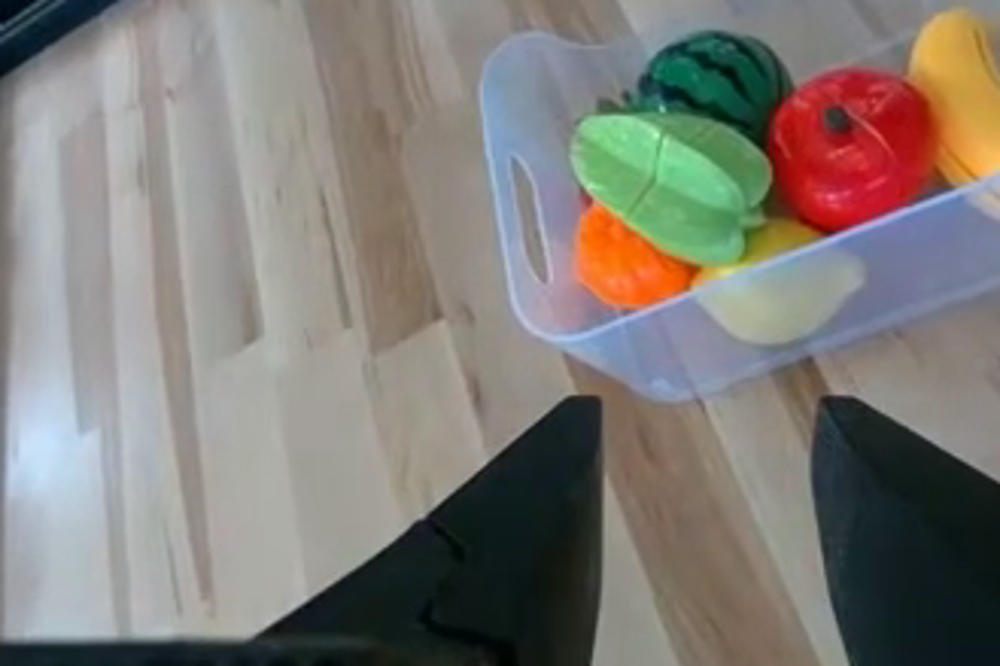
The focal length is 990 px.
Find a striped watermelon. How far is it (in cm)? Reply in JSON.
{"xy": [712, 74], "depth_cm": 35.0}
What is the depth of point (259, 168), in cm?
52.0
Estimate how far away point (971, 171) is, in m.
0.33
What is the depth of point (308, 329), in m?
0.46
